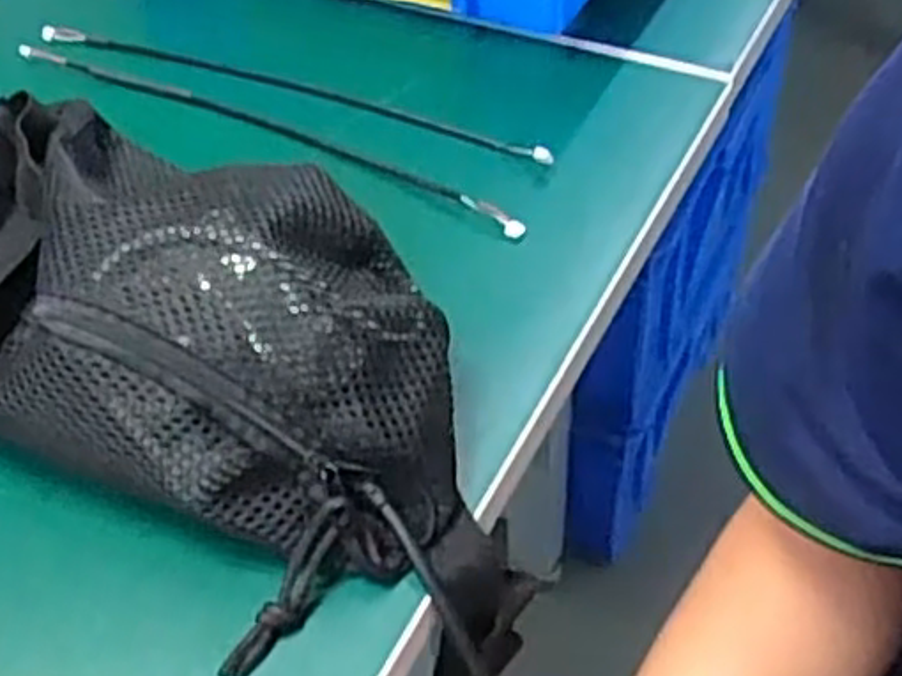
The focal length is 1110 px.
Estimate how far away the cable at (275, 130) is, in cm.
50.7
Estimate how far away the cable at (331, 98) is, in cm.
52.2
